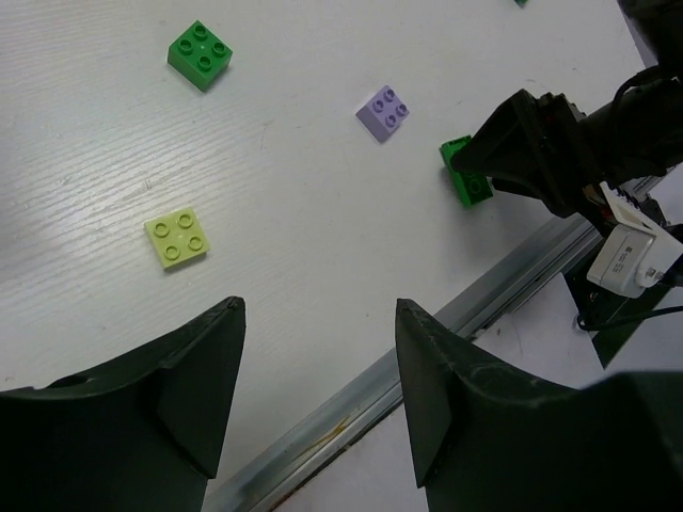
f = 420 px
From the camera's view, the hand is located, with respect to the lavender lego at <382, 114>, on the left.
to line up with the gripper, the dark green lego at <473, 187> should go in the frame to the left.
